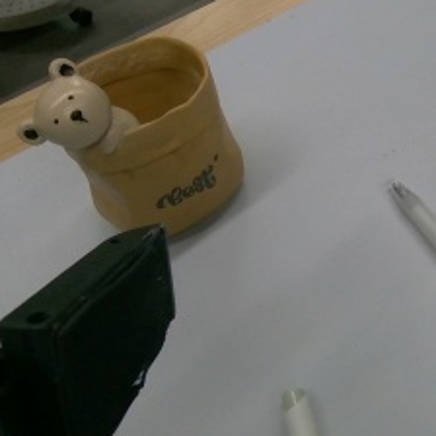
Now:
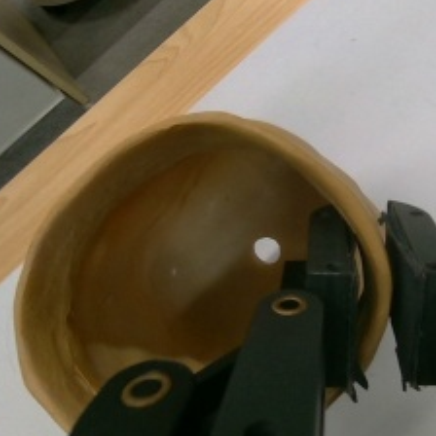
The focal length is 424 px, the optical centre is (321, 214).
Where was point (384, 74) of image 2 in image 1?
[287, 88]
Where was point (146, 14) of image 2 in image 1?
[83, 57]
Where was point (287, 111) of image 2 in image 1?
hidden
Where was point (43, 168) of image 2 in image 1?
out of view
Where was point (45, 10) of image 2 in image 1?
out of view
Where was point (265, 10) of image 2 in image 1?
[204, 40]
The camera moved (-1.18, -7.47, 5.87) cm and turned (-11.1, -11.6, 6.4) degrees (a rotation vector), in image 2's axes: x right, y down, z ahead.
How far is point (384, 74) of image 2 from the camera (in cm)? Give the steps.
Match in image 1: (287, 88)
Lens distortion: small
With the camera's turn undone = (287, 88) rotated by (11.1, 11.6, -6.4) degrees = (354, -8)
Shift in y = -8 - 74 = -82 px
Pixels from centre = -8 - 214 = -222 px
Depth = (focal length * move down - pixels from centre * move ahead) / shift = (424 * (-7.47) - (-222) * 5.87) / (-82) = (-3167.28 - (-1303.14)) / (-82) = -1864.14 / (-82) = 22.7 cm
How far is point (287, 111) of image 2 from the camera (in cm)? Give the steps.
Match in image 1: hidden, so can't triangulate
Depth ≈ 23.4 cm
